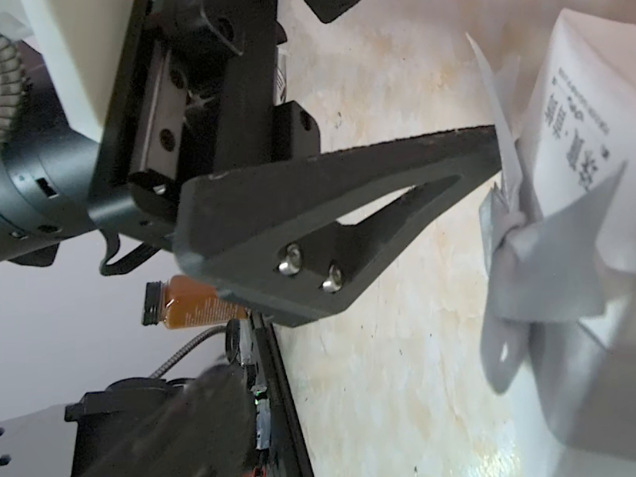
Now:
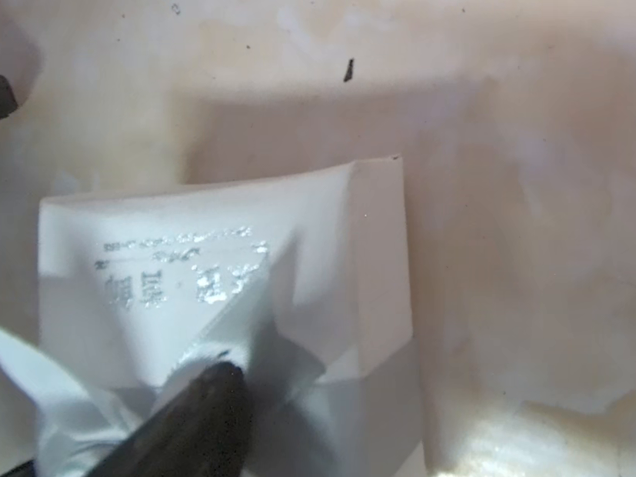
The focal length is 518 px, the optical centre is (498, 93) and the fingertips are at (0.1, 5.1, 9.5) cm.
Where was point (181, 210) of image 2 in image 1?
[594, 70]
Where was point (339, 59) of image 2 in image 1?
out of view
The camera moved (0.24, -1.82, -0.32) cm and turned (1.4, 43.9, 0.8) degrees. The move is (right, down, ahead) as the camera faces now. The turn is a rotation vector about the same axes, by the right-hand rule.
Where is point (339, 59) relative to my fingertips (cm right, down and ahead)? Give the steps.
In image 1: out of view, so can't triangulate
Depth: about 14.3 cm
Right of the camera = (x - centre x) * depth / focal length = (339 - 498) * 14.3 / 518 = -4.4 cm
Down from the camera = (y - centre y) * depth / focal length = (59 - 93) * 14.3 / 518 = -0.9 cm
Offset = (right, down, depth) - fingertips = (-4.4, -0.9, 14.3) - (0.1, 5.1, 9.5) = (-4.5, -6.0, 4.8) cm
Between the fingers? no
